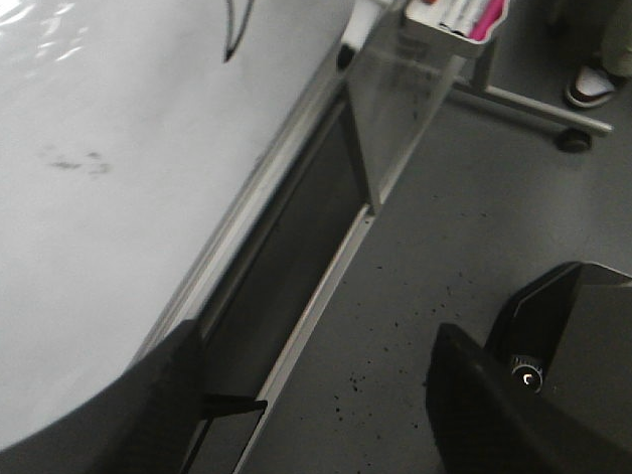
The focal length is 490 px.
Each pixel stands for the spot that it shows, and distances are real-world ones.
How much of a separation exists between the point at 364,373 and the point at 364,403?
56mm

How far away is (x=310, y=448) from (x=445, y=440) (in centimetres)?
98.5

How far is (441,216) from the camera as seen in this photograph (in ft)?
3.64

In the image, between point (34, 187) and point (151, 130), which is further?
point (151, 130)

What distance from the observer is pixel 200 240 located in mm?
283

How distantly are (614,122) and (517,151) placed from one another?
0.710ft

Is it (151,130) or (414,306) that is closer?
(151,130)

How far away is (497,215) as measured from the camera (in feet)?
3.57

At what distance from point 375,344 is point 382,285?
0.416 ft

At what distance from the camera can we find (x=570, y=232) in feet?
3.44

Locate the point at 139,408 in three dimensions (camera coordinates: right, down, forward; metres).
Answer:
(-0.027, 0.026, 0.077)

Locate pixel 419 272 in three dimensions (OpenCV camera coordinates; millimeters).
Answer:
(224, 76, 1080)

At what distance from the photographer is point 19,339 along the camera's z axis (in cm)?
23.4

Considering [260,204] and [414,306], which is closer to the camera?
[260,204]

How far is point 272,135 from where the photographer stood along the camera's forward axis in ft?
0.98

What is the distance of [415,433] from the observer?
98.5cm

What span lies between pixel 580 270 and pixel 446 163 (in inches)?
14.71

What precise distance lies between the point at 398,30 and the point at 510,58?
835 millimetres

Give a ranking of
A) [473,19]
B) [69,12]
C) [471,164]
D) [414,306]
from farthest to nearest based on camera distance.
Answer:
[471,164] > [414,306] > [473,19] > [69,12]

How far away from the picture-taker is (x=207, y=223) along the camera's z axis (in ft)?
0.93

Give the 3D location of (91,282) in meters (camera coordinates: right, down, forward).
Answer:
(-0.111, 0.022, 0.249)

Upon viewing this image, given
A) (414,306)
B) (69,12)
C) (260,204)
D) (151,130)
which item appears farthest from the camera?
(414,306)

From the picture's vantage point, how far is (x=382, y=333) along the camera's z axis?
1.06m
